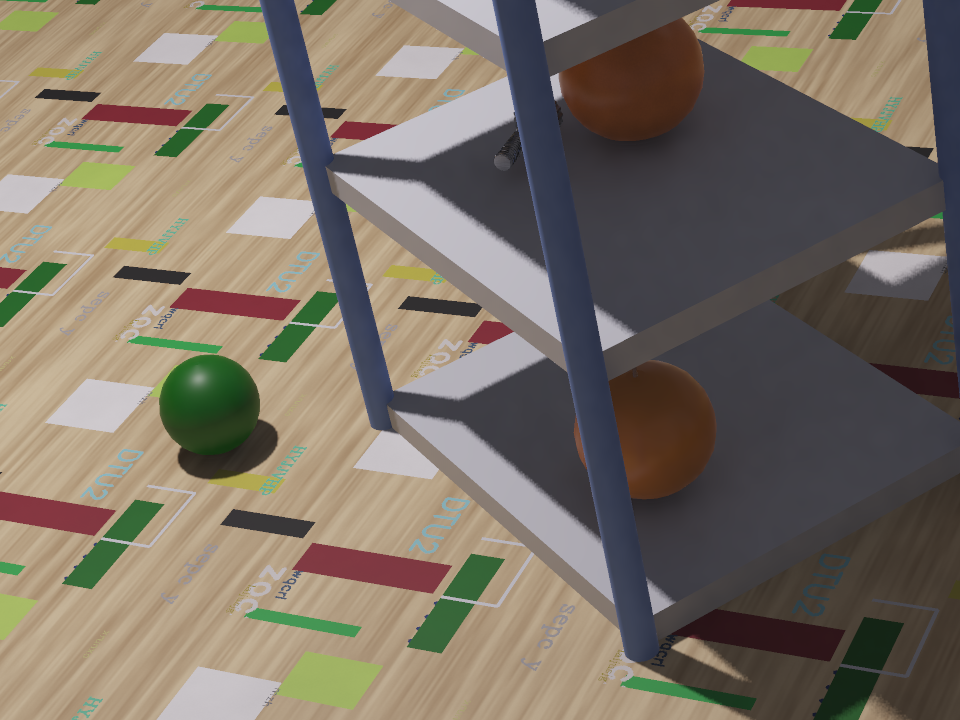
| depth reading for the ball near 209,404 (centimeters) | 132.1 |
| depth to the surface at 635,88 (centimeters) | 117.1 |
| the surface at 417,197 depth value (centimeters) | 120.9 |
| lens-to-surface at 562,434 distance (centimeters) | 128.3 |
| direct distance the surface at 280,709–the ball near 209,404 (centimeters) | 21.9 |
| the surface at 864,165 camera range (centimeters) | 115.2 |
